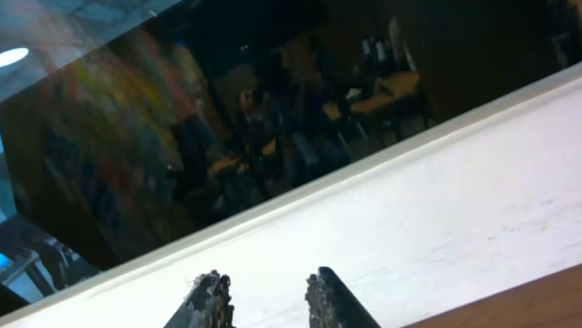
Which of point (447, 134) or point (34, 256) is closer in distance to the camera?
point (447, 134)

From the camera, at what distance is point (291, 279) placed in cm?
77.8

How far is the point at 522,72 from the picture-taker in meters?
0.749

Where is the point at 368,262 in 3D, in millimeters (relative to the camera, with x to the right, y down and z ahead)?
(156, 201, 777)

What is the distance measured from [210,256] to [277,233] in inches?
5.94

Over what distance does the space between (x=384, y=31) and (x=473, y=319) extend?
0.599 meters

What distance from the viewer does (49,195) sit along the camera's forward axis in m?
0.801

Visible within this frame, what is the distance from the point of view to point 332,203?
74.3 centimetres

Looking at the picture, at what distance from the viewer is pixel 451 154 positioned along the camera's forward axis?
0.729 metres

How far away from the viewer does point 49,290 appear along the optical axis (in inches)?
33.82

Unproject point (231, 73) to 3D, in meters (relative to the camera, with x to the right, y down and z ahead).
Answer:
(-0.120, -0.182, 0.746)

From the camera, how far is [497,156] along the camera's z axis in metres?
0.734

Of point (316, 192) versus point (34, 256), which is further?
point (34, 256)

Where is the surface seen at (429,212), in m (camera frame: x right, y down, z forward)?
(0.270, 0.096, 0.756)

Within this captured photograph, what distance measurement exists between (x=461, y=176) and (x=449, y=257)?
173mm

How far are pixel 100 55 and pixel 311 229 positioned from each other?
559mm

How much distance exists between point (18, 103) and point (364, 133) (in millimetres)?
743

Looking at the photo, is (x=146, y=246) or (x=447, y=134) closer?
(x=447, y=134)

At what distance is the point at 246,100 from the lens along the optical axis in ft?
2.484

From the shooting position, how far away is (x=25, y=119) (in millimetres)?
762

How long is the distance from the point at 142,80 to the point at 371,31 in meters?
0.469
